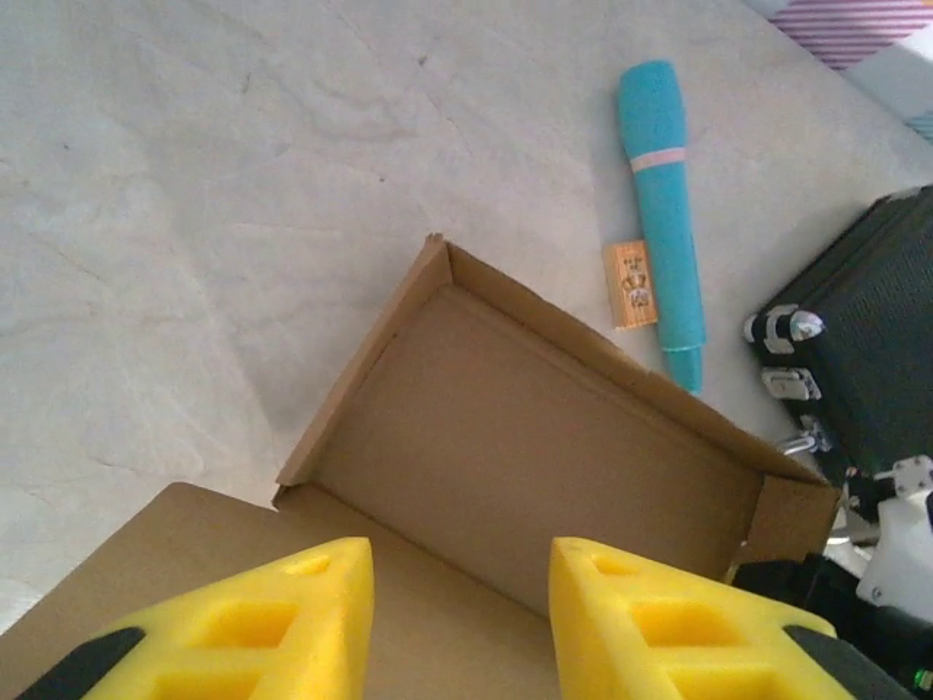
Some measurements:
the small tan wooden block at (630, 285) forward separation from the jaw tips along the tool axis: 323 mm.
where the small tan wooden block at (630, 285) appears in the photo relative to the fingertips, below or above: Above.
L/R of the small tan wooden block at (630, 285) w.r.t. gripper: Right.
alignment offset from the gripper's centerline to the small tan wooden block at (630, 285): 124 mm to the right and 65 mm down.
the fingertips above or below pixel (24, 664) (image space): Above.
